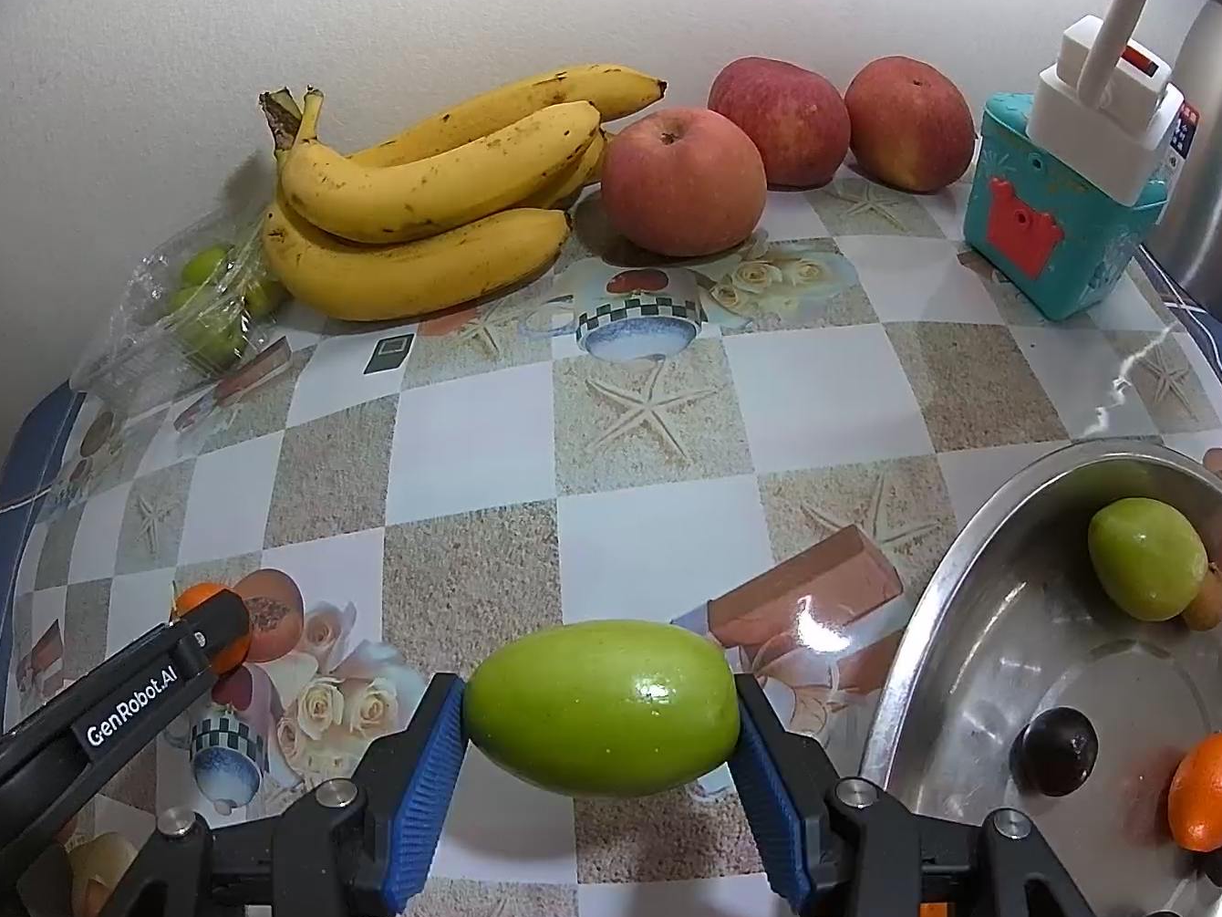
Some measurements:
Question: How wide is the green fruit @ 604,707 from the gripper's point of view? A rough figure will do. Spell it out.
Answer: three centimetres

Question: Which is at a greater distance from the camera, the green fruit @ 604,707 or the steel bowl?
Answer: the steel bowl

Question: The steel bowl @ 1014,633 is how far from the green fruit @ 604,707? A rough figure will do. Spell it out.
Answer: fourteen centimetres

